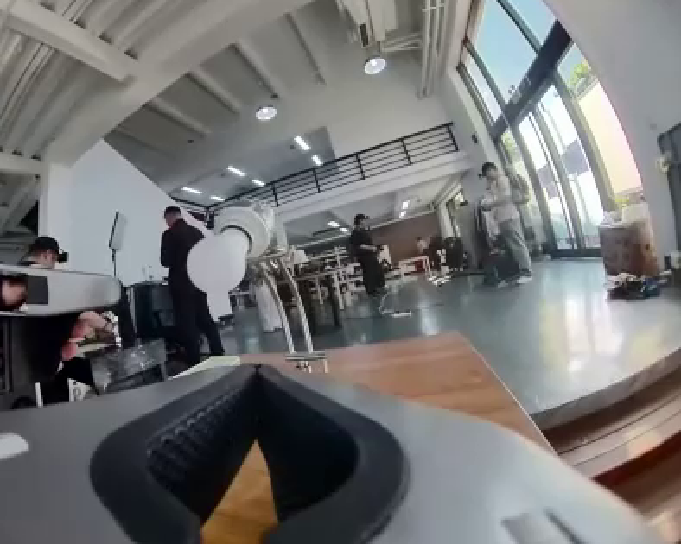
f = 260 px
1. i need the depth for pixel <89, 360>
[A] 22 inches
[B] 36 inches
[B]
2. Of the lamp at <253, 227> and pixel <66, 218>, which lies nearer to the camera?
[A] the lamp at <253, 227>
[B] pixel <66, 218>
[A]
3. Pixel <369, 130> nearer to the lens than pixel <213, 50>?
[A] Yes
[B] No
[B]
